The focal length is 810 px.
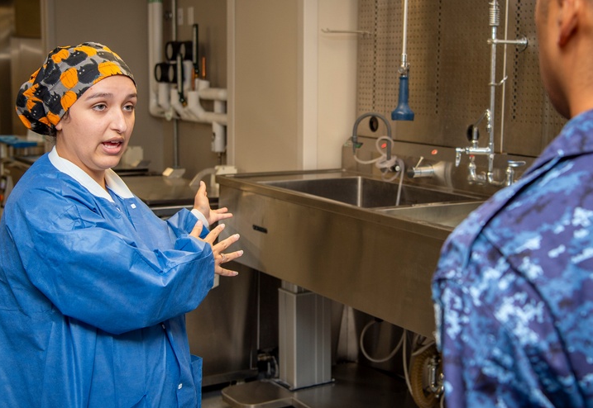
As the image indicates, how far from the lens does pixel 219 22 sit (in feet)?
15.6

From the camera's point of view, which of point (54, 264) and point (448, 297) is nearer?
point (448, 297)

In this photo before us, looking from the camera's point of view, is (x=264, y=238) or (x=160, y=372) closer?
(x=160, y=372)

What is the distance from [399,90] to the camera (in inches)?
119

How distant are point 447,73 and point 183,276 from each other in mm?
1787

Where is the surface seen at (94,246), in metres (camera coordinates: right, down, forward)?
(-0.41, 0.09, 1.67)

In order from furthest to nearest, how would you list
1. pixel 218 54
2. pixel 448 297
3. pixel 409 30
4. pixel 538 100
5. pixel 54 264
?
1. pixel 218 54
2. pixel 409 30
3. pixel 538 100
4. pixel 54 264
5. pixel 448 297

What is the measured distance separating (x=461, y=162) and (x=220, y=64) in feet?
6.78

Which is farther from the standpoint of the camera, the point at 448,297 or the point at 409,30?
the point at 409,30

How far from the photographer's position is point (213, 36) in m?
4.82

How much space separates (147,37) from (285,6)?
6.64ft

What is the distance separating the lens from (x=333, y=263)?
271 centimetres

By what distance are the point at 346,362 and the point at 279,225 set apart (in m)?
1.10

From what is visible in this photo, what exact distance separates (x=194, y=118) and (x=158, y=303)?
313 cm

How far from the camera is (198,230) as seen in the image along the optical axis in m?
1.99

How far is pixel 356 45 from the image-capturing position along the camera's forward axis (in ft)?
12.2

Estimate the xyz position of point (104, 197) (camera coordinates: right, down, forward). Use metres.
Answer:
(-0.44, -0.01, 1.86)

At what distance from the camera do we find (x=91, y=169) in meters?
1.88

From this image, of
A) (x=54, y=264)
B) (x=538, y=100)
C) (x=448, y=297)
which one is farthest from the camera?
(x=538, y=100)

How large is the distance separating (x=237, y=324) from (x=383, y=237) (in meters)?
1.31

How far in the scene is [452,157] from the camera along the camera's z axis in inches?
125

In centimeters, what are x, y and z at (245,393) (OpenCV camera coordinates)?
(-21, 78, 335)

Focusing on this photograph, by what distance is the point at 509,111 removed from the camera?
2951 millimetres
